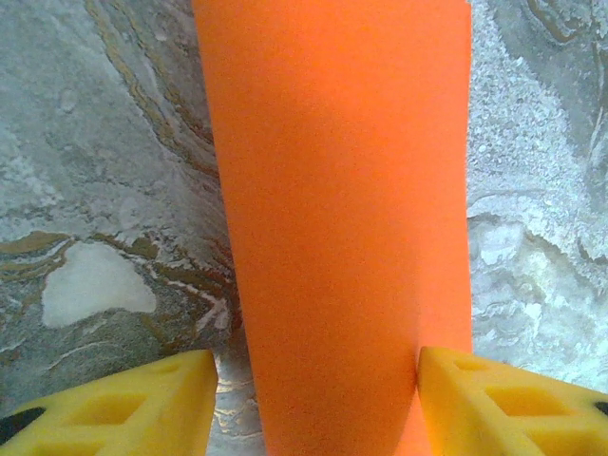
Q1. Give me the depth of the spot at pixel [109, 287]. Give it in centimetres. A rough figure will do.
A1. 8 cm

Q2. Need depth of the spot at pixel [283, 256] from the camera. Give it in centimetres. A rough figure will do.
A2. 8 cm

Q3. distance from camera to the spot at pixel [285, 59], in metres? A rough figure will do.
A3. 0.07 m

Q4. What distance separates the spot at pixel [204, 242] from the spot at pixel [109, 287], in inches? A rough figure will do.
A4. 1 in

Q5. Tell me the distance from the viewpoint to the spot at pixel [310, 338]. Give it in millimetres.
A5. 91 mm

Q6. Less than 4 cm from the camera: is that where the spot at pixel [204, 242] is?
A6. nope

